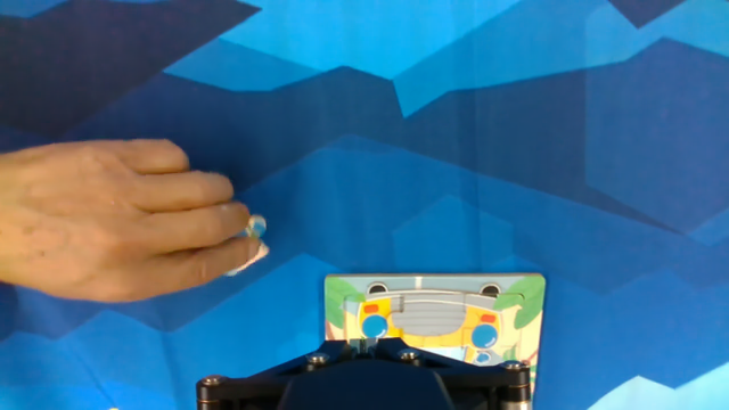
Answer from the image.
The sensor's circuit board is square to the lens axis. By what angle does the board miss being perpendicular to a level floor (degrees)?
73
